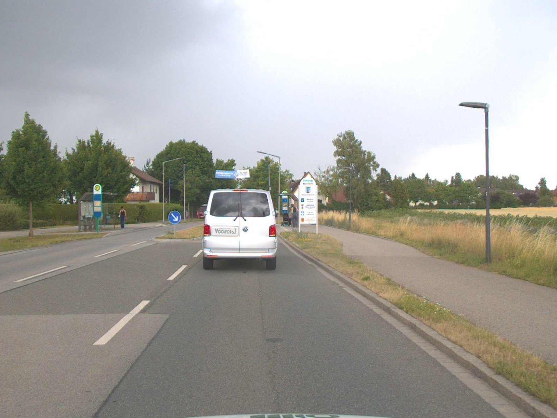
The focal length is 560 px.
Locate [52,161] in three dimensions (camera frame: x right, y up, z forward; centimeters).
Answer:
(-1293, 260, 3183)

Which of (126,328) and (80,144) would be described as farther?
(80,144)

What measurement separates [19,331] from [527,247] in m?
12.2

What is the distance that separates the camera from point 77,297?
9480 millimetres

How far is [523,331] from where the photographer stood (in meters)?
7.10

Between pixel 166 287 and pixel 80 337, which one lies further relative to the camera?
pixel 166 287

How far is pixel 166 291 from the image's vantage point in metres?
10.3

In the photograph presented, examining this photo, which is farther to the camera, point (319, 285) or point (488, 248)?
point (488, 248)

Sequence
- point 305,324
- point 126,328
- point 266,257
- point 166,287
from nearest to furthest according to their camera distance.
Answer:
point 126,328, point 305,324, point 166,287, point 266,257

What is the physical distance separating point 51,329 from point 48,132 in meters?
29.0

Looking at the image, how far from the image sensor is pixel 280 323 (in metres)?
7.50

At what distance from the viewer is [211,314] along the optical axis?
8156mm

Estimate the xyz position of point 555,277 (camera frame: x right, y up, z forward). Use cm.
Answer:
(576, -135, 1187)

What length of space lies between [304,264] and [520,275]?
216 inches

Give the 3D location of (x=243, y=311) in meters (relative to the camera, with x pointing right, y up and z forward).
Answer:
(-0.51, -1.45, 8.32)

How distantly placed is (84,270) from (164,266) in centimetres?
208

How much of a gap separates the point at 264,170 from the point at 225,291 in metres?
66.6

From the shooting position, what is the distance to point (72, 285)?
11012 mm

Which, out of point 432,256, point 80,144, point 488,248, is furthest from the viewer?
point 80,144

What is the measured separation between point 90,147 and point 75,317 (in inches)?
1494

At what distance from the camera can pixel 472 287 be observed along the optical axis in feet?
36.4

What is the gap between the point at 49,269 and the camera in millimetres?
13815

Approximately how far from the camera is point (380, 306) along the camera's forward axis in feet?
29.5
